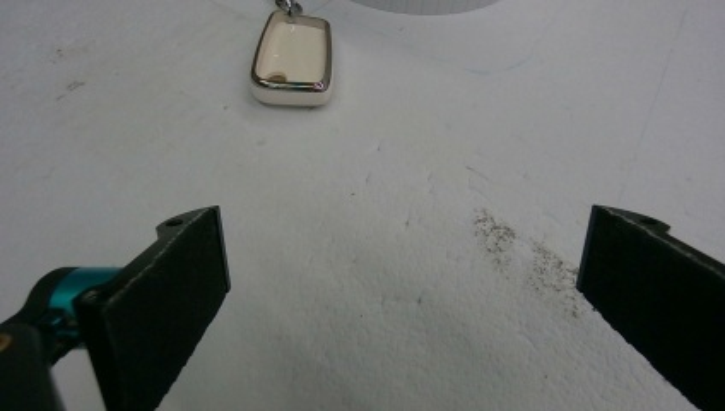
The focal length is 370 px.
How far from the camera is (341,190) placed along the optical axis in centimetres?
16.3

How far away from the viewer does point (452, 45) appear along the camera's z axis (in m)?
0.222

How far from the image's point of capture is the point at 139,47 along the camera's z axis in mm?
210

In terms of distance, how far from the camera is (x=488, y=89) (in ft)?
0.662

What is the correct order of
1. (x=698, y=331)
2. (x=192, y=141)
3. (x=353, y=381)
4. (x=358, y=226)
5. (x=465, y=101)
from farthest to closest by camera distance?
(x=465, y=101) > (x=192, y=141) > (x=358, y=226) > (x=353, y=381) > (x=698, y=331)

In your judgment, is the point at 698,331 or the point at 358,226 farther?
the point at 358,226

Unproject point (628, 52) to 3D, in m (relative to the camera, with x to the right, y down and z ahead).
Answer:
(0.164, -0.095, 0.226)

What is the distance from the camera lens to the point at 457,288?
5.57 inches

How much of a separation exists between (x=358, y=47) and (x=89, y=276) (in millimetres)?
191

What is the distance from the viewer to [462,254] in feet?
0.489

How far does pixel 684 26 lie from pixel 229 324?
0.325 meters

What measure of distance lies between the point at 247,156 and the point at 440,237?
9.4 centimetres

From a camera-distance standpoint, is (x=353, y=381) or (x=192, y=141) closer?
(x=353, y=381)

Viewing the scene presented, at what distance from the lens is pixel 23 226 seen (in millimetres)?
147

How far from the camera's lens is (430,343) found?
0.427 ft

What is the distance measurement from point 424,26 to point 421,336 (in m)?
0.188

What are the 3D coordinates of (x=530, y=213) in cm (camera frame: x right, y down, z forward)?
(7.4, 0.3, 16.1)

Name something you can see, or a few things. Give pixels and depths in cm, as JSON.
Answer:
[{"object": "tag", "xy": [291, 59], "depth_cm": 19.4}]
